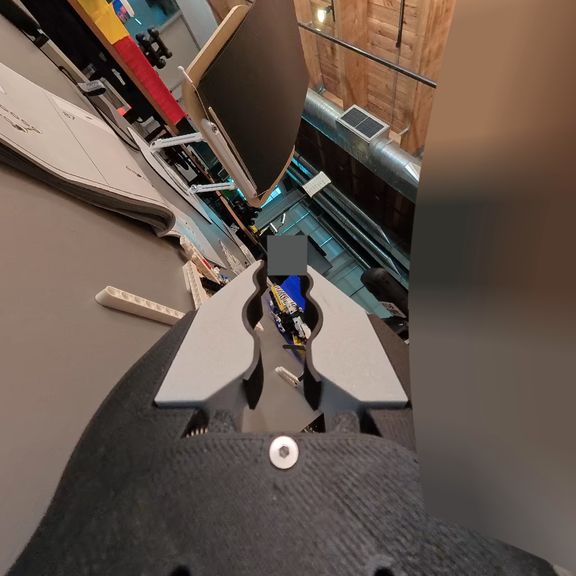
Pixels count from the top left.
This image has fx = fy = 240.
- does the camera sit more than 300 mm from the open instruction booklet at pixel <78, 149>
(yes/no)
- no
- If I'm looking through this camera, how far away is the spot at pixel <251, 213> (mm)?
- 2920 mm
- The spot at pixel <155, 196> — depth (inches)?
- 9.2 in
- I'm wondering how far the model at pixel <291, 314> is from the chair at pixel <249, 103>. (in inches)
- 17.9 in
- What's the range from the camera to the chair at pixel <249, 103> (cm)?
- 51.1 cm
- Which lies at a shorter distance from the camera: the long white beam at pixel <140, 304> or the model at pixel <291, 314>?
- the long white beam
